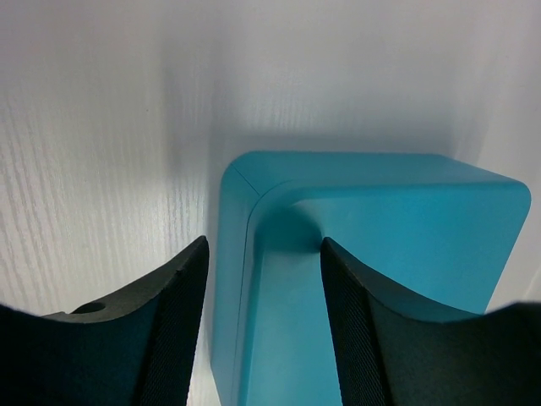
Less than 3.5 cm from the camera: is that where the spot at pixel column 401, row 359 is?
no

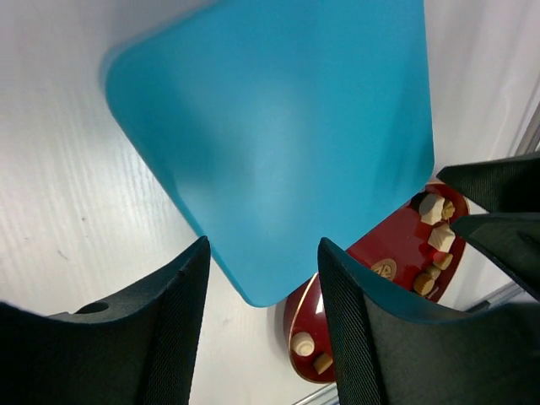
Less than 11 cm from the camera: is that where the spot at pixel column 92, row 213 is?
no

